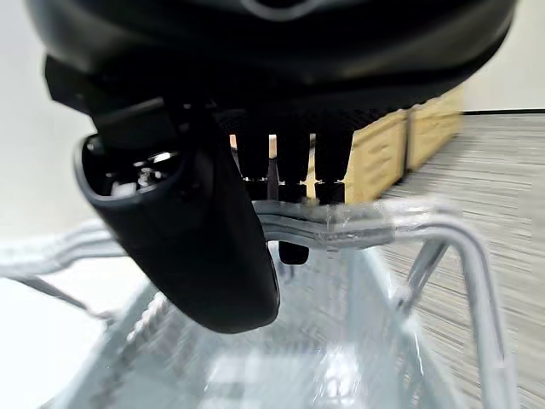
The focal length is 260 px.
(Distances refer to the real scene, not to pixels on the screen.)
distance from point [529, 265] to point [235, 285] is roughly 56.1 in
The distance between the camera and point [232, 260] comes out to 2.6 in.
The distance from point [65, 64] to point [414, 273] is 6.6 in.
Point [232, 260] and point [301, 115] sit about 1.7 in from each other.
The z-distance from the camera to point [368, 236] is 3.4 in.
The distance between the lens and point [235, 285] is 2.8 in.
As far as I can tell, point [301, 115] is 2.7 in from the camera.
Along the camera's viewing axis, point [414, 273] is 5.8 in out.
